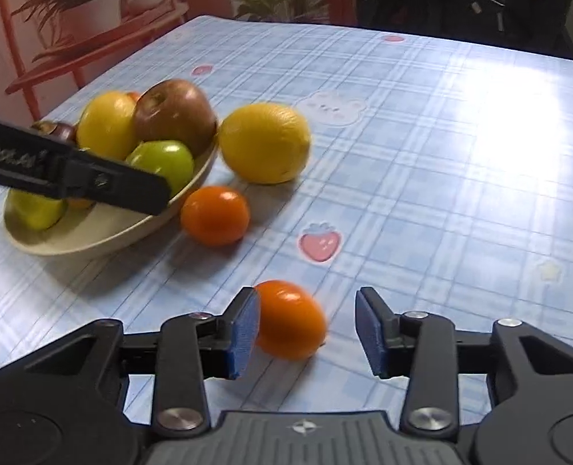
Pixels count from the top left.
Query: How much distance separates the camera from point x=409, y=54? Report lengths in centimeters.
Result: approx. 41.7 centimeters
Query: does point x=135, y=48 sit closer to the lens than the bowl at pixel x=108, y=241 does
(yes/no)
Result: no
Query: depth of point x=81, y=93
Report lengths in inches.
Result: approx. 20.2 inches
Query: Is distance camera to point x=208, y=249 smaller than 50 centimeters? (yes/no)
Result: yes
